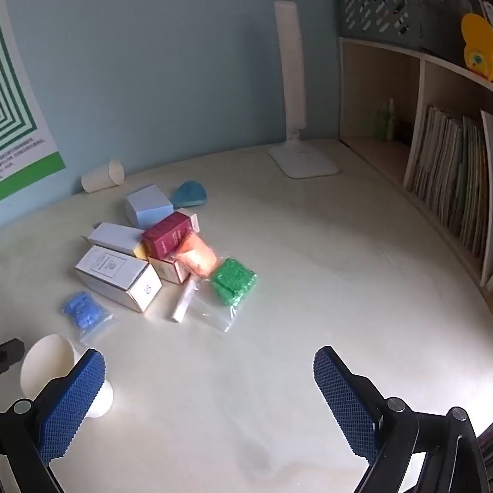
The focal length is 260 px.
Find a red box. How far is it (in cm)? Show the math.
Location: (161, 238)
Endpoints: (146, 250), (189, 218)
Size in pixels = √((189 - 146)² + (250 - 218)²) = 54 px
Physical size ≈ 6.8 cm
Distance from the camera = focal length × physical size / size in pixels = 260 × 6.8 / 54 = 32.7 cm
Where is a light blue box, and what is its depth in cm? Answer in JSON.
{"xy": [147, 207], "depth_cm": 39.9}
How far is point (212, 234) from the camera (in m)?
0.39
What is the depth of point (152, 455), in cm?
20.5
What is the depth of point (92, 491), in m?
0.18
